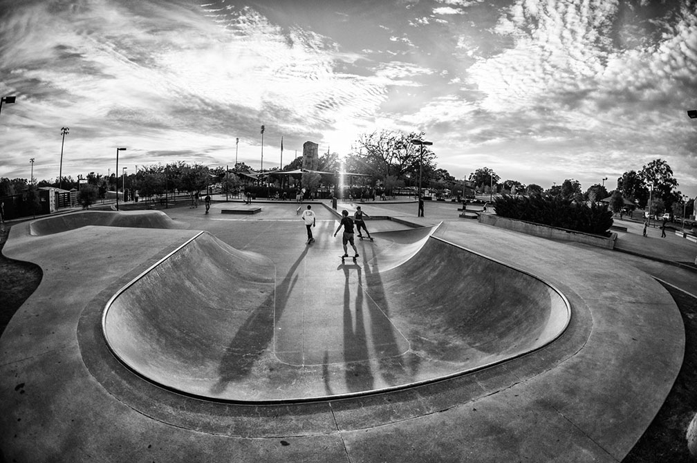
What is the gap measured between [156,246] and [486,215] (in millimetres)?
18443

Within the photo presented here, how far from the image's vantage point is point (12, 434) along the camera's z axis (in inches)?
112

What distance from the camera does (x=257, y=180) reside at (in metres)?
52.0

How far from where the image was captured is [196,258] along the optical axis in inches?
326

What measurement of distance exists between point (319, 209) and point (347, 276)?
21.5 m

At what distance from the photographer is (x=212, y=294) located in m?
7.33

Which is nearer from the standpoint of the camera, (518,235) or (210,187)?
(518,235)

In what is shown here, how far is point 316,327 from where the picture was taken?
628 centimetres

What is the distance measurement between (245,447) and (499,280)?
5.69m

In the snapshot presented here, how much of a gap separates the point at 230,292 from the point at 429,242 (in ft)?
19.1

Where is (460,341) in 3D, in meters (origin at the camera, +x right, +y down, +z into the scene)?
(1.87, 1.83, 5.67)

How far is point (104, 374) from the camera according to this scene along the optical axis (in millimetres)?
3467

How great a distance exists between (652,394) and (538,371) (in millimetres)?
963

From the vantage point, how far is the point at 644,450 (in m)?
2.68

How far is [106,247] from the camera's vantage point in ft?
26.2

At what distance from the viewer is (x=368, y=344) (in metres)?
5.70

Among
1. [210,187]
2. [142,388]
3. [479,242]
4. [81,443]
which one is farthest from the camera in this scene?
[210,187]

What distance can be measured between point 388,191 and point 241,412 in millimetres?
53619

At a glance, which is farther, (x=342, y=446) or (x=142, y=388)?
(x=142, y=388)

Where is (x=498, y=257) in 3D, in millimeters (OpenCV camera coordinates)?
(3582, 620, 8164)

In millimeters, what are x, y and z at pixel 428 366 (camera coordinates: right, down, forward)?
(1162, 1967, 4965)

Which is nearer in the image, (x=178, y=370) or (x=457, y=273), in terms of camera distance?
(x=178, y=370)

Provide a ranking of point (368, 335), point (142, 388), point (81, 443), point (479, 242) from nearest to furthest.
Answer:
point (81, 443), point (142, 388), point (368, 335), point (479, 242)
